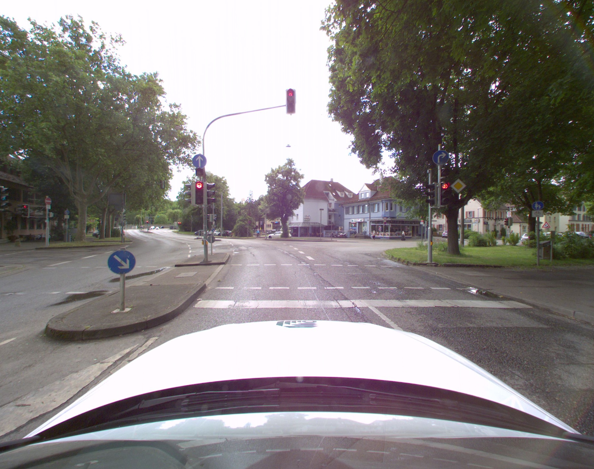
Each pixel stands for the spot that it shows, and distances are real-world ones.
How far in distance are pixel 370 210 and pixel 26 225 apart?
165ft

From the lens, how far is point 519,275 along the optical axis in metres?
8.65

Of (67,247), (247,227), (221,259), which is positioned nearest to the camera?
(221,259)

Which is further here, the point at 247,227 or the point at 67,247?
the point at 247,227

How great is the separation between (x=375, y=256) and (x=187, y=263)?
10.1 metres

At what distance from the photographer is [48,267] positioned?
10.4 m

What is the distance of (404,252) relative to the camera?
16.3 meters

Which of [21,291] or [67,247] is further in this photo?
[67,247]

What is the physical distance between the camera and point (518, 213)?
24.0 m

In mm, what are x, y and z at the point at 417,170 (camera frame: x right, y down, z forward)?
(6863, -3615, 14092)

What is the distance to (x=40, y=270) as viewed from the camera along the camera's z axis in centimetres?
968

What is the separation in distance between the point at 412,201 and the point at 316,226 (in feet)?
152

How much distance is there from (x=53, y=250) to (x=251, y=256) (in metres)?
16.8

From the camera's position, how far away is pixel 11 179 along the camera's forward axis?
26.2 m

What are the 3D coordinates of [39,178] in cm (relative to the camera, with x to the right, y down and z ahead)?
(-2721, -593, 2556)

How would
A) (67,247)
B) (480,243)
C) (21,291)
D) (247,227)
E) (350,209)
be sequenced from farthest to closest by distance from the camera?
(350,209) → (247,227) → (480,243) → (67,247) → (21,291)

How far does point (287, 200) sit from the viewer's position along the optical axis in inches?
1455

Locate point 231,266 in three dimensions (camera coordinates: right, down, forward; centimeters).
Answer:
(-262, 124, 993)

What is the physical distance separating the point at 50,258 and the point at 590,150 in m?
36.7

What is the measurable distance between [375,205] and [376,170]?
3138cm

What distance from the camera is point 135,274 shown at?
8.65 metres

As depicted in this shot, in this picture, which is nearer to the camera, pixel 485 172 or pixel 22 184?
pixel 485 172

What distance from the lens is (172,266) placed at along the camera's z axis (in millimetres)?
10503
